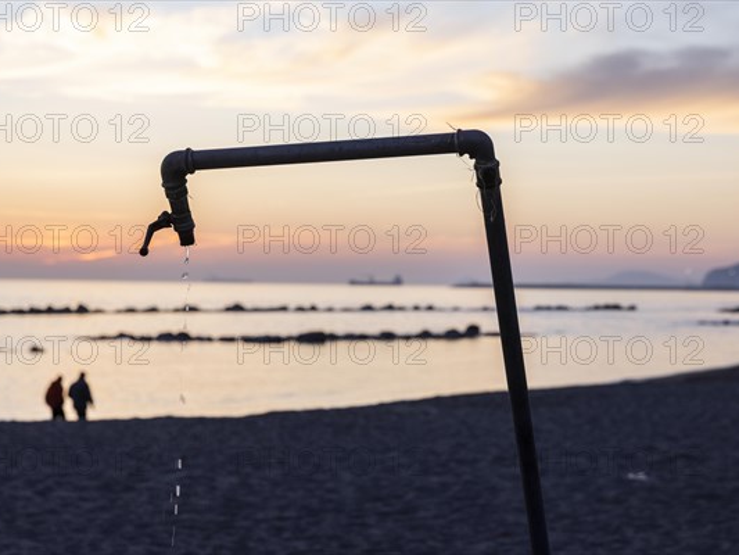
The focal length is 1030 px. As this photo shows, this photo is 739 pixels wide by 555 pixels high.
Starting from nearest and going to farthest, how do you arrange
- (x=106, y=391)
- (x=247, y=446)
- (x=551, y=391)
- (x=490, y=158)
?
(x=490, y=158) < (x=247, y=446) < (x=551, y=391) < (x=106, y=391)

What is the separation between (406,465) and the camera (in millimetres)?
21951

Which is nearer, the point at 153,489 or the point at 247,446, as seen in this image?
the point at 153,489

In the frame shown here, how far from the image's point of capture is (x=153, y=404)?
50.8 m

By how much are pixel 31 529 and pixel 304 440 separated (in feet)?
33.6

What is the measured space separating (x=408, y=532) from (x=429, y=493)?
108 inches

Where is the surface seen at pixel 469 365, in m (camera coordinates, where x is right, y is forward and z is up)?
(7.39, 76.23, -6.52)

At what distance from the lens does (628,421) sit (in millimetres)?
30084

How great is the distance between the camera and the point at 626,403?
3550cm

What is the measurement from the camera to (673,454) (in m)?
23.4

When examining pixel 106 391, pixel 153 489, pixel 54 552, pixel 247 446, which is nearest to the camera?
pixel 54 552

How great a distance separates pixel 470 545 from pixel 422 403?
60.9 ft

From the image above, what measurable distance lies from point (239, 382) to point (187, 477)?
135ft

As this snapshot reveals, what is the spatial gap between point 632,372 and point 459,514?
178 feet

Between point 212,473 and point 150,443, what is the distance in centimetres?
416

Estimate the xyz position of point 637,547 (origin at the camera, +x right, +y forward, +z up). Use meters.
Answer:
(4.07, 15.64, -4.10)

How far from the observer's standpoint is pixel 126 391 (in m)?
56.7

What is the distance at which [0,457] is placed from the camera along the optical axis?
22261 millimetres

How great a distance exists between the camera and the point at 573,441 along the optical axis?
25.8 meters

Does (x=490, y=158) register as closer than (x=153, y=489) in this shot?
Yes

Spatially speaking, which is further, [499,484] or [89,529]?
[499,484]

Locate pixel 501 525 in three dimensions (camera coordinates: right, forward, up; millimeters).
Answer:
(2169, 16946, -4075)

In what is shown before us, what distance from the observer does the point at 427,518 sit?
17.4 metres
